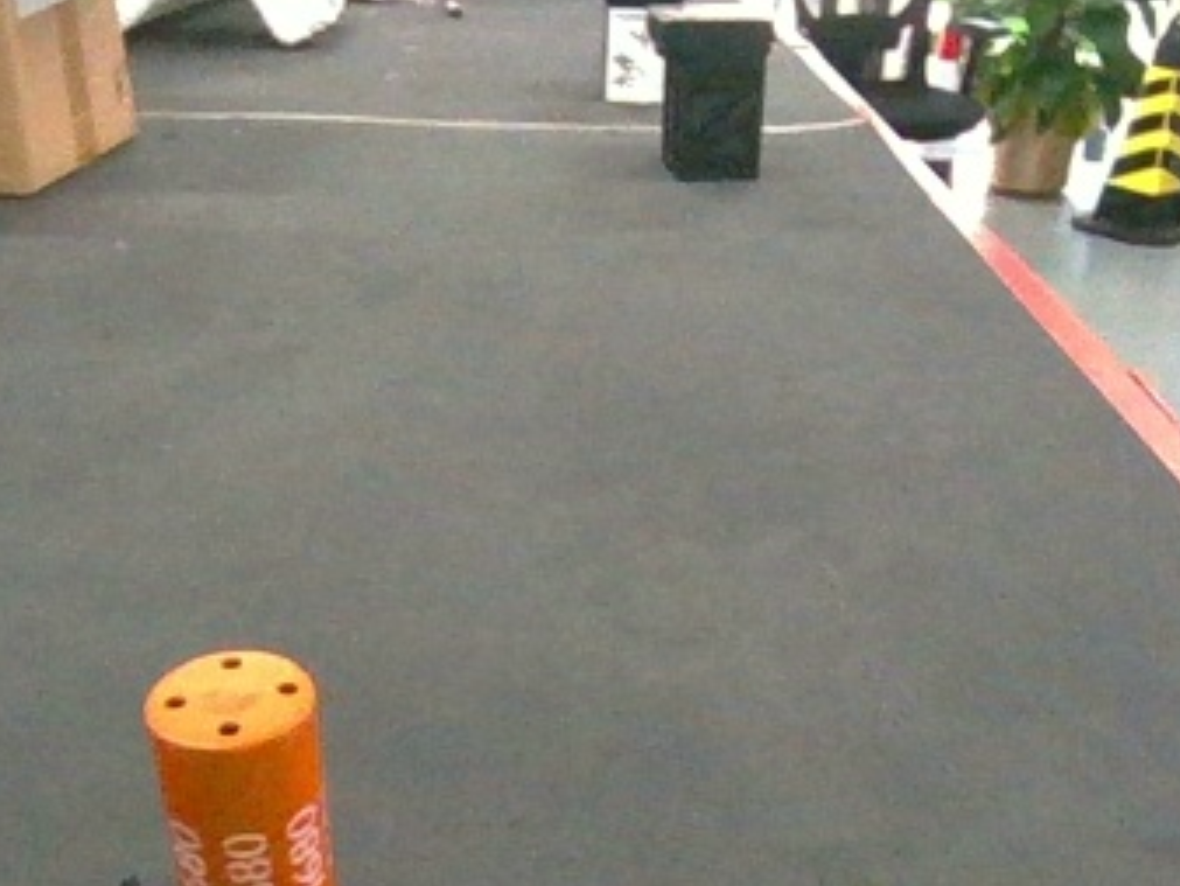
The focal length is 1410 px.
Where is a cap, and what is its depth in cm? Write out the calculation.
Position in the image: (236, 698)
Edge pixels: (148, 702), (313, 702)
Apparent span = 313 - 148 = 165 px
Real span ≈ 4.3 cm
Distance = focal length × real span / apparent span = 1410 × 4.3 / 165 = 36.7 cm
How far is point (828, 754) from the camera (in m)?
0.496
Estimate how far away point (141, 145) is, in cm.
132.8
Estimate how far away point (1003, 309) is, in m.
0.958
